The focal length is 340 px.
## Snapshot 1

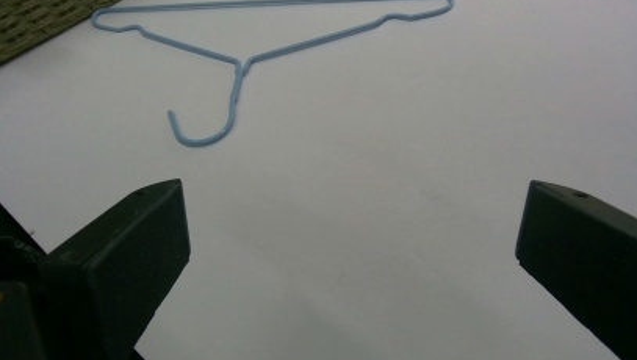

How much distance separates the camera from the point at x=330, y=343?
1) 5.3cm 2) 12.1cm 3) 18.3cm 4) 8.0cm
3) 18.3cm
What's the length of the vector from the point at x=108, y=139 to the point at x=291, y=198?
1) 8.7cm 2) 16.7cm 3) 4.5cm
2) 16.7cm
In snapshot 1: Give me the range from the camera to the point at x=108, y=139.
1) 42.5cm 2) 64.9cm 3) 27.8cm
3) 27.8cm
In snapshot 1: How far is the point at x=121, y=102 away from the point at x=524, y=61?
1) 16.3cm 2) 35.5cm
2) 35.5cm
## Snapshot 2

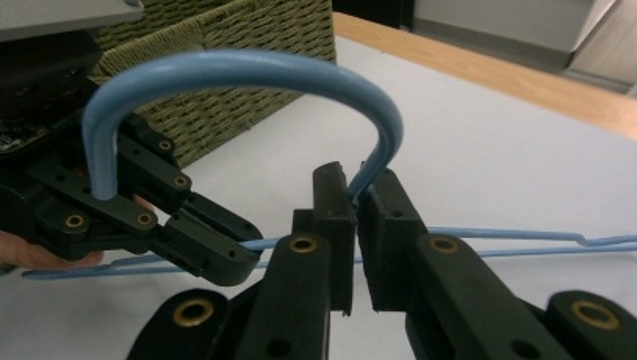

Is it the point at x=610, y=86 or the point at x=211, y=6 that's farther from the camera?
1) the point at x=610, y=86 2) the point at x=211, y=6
1) the point at x=610, y=86
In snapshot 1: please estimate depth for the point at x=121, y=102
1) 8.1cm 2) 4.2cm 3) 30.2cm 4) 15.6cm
3) 30.2cm
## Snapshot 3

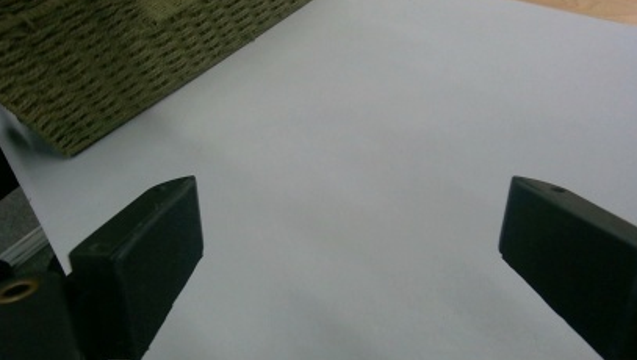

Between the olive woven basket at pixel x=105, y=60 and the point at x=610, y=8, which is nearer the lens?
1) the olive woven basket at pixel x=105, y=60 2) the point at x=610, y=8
1) the olive woven basket at pixel x=105, y=60
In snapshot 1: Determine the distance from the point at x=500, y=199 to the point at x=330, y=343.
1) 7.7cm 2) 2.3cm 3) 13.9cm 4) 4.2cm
3) 13.9cm
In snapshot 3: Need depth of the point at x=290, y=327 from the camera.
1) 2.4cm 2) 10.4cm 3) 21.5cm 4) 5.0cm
3) 21.5cm
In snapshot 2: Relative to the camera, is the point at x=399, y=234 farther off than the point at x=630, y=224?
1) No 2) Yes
1) No
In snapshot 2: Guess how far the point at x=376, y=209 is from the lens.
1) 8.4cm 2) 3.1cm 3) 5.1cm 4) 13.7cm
1) 8.4cm
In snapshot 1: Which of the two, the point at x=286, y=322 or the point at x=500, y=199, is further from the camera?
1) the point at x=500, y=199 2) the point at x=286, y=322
1) the point at x=500, y=199
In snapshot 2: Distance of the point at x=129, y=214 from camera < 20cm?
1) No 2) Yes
2) Yes
